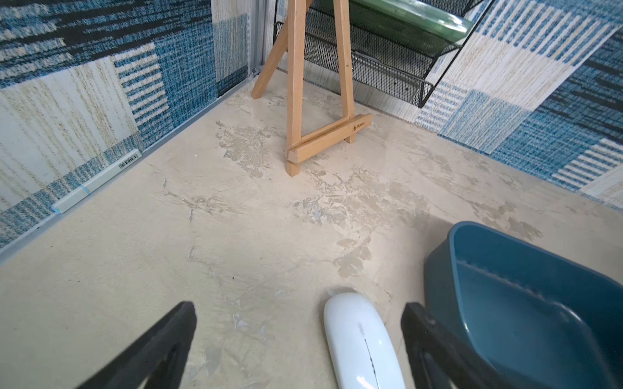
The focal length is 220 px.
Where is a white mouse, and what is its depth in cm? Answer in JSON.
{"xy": [366, 366], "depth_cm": 18.8}
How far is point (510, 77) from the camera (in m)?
0.436
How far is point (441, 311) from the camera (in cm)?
22.7
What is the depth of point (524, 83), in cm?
43.4
